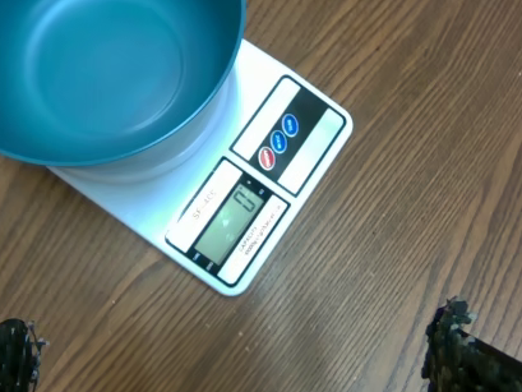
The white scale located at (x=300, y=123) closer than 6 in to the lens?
Nope.
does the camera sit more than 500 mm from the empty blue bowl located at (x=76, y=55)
Nope.
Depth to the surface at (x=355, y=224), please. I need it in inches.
12 in.
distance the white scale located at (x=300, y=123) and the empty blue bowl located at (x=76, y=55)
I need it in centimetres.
15 cm.
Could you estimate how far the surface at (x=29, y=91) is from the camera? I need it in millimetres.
250 mm.
